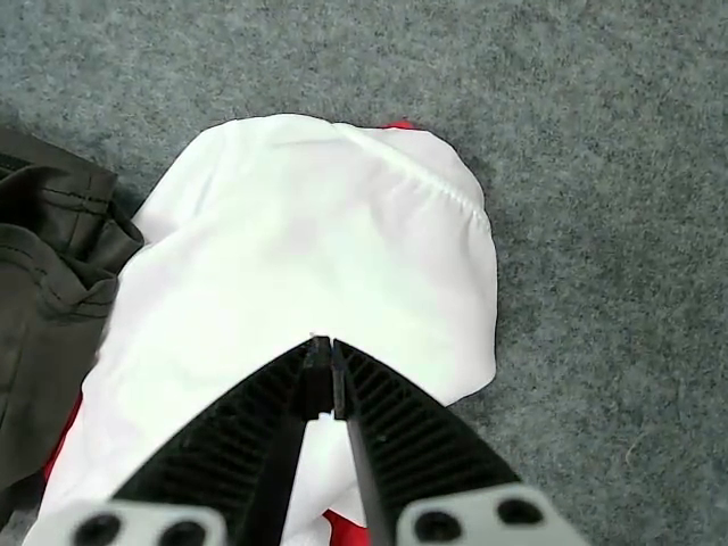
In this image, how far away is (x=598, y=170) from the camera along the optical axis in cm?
24.0

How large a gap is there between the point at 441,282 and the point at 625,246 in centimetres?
9.8

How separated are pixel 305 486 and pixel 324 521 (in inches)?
1.19

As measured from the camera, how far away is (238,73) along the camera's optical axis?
0.825ft

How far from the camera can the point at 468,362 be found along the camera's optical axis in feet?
0.648

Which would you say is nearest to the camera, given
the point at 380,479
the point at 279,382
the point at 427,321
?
the point at 380,479

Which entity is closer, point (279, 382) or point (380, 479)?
point (380, 479)

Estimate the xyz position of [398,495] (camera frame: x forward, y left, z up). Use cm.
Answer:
(7.9, -0.7, -3.4)

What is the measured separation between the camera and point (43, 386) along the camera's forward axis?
0.227 metres

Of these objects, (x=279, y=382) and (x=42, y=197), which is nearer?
(x=279, y=382)

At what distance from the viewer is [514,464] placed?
246 mm

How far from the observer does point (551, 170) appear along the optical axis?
241 mm

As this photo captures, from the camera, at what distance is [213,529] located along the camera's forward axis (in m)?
0.069

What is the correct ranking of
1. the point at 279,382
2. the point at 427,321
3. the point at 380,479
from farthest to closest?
the point at 427,321 > the point at 279,382 > the point at 380,479

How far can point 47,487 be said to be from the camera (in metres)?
0.239

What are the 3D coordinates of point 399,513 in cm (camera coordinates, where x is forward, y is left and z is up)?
(7.4, -0.7, -3.5)

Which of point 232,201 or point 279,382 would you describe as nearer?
point 279,382

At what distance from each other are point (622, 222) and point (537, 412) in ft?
0.318

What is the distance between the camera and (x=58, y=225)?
0.233 m

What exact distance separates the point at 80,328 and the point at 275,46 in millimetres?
158

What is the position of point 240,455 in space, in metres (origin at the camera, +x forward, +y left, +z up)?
(0.088, 0.019, -0.032)

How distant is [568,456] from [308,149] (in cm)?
18.6

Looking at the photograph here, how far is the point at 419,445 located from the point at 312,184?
0.477 feet
